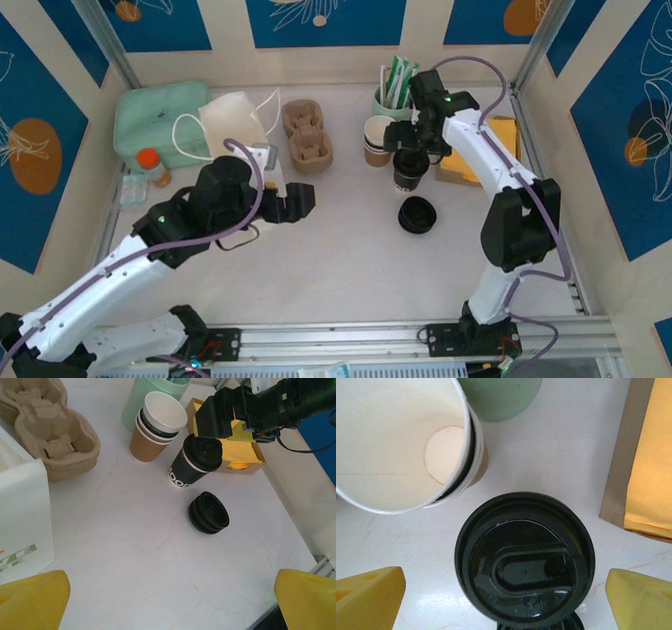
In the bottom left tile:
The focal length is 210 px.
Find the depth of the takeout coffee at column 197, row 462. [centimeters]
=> 39.4 cm.
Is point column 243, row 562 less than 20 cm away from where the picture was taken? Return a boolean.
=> False
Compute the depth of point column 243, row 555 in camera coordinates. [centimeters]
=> 49.5 cm.
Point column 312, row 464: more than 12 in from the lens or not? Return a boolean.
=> True
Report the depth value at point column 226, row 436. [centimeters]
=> 29.6 cm.
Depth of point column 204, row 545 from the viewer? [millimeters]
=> 454 mm.
